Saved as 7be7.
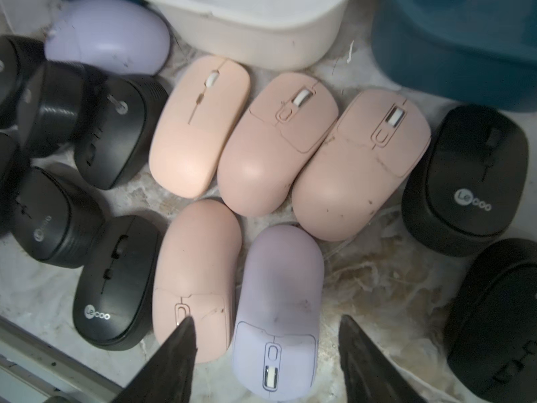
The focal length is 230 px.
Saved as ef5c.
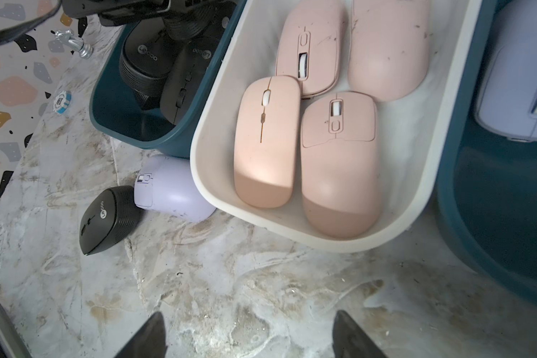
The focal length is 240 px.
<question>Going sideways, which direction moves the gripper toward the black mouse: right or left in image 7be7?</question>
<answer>Right</answer>
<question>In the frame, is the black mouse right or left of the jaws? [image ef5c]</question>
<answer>Left</answer>
